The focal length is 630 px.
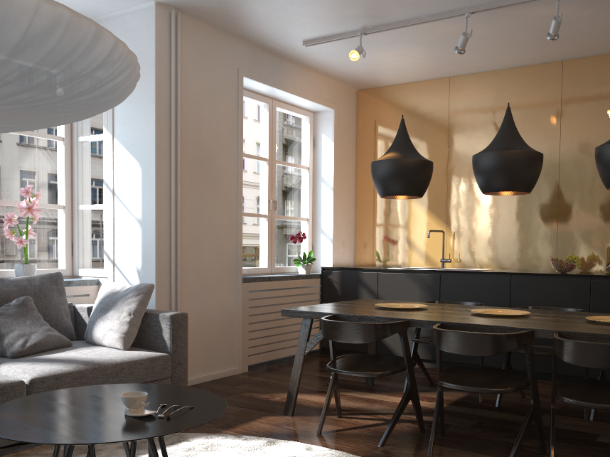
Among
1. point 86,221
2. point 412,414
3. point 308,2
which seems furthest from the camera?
point 86,221

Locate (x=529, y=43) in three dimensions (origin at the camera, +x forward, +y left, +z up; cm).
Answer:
(531, -186, 153)

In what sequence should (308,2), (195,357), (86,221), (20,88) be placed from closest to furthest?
(20,88)
(308,2)
(195,357)
(86,221)

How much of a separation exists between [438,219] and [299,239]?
1.44 meters

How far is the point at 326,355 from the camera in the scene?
20.5 feet

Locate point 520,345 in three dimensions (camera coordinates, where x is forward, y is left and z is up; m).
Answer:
(3.00, -1.05, -0.57)

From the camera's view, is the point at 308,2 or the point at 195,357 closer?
the point at 308,2

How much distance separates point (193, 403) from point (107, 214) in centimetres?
282

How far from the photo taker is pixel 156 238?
456 cm

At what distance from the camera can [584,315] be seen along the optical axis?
3729 mm

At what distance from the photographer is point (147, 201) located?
461 cm

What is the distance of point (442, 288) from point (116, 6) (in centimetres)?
344

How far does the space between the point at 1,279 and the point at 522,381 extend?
3186 mm

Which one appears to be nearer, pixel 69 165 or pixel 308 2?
pixel 308 2

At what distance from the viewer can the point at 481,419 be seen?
385cm

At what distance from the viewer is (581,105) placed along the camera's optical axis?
5.62 meters

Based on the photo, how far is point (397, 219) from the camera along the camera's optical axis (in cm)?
661

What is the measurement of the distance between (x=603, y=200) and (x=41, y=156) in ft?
167

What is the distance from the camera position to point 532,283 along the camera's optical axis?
16.8 ft

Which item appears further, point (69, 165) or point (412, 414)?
point (69, 165)

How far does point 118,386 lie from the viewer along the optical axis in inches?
104

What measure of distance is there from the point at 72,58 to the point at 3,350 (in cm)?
241

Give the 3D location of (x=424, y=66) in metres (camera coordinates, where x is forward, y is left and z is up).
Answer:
(6.02, -1.12, 1.51)
